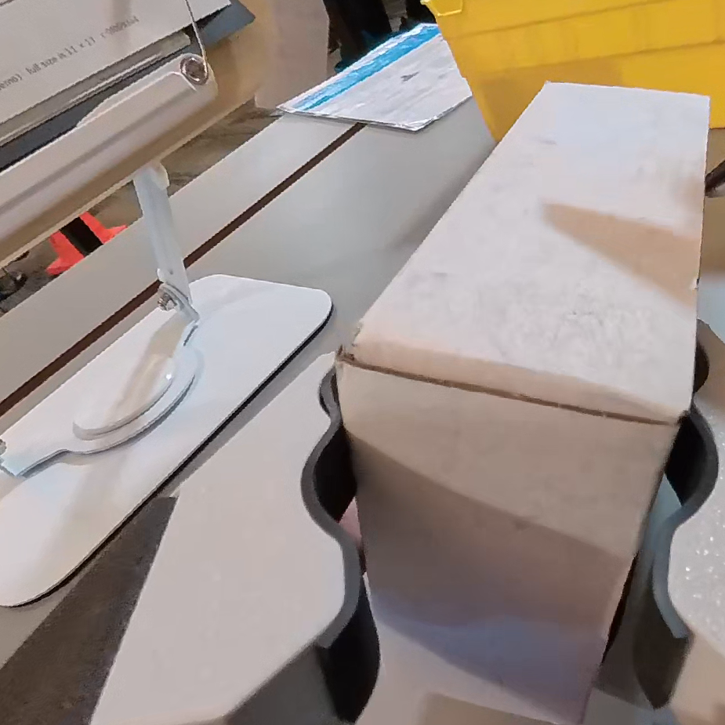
Q: How far away does the shut mailer box at column 561, row 272 sit from the point where this was shot?
A: 10.7 cm
Q: How far away does the yellow bin at column 691, row 19 sit from the point where this was shot?
A: 31.9 cm
Q: How far away does point column 298, row 630 sit from the point where this was shot?
A: 7.2 cm
Q: How far away does point column 20, row 468 sit from the point where this was shot?
A: 39.7 cm
Q: How far away does point column 52, row 12 sit from the point where this was shot?
A: 29.5 cm
Q: How far away does point column 208, row 203 sit from the point where this was shot?
A: 65.3 cm
Q: distance camera point column 167, row 371
A: 40.5 cm
